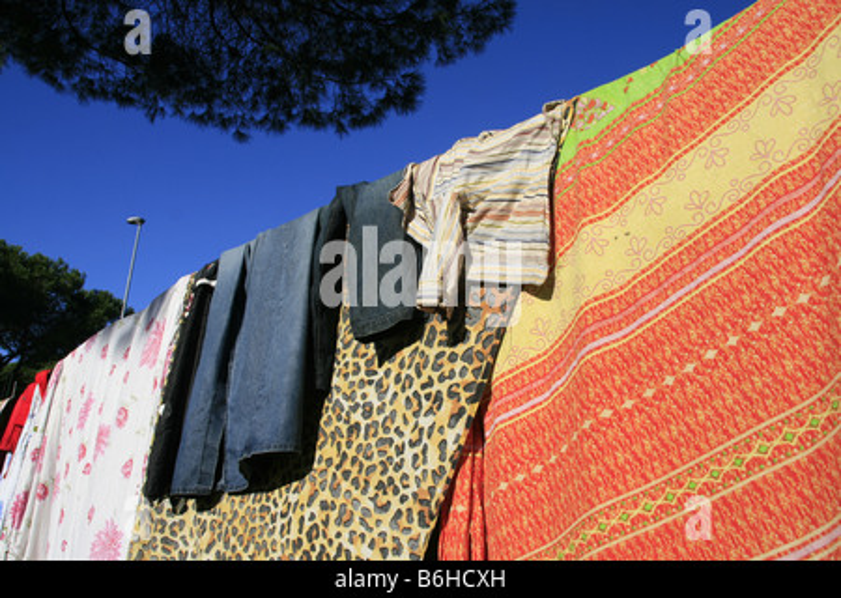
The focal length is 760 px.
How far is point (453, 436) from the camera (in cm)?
151.6
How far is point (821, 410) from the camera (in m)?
1.158
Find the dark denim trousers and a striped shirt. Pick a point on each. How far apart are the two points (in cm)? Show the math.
Dark denim trousers: at (251, 363), depth ≈ 196.0 cm
Striped shirt: at (484, 208), depth ≈ 158.4 cm
Difference in the image plane ≈ 67.4 cm
Depth difference = 196.0 - 158.4 = 37.6 cm
Straight-line distance = √(difference in the image plane² + depth difference²) = √(67.4² + 37.6²) = 77.2 cm
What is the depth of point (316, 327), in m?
1.860
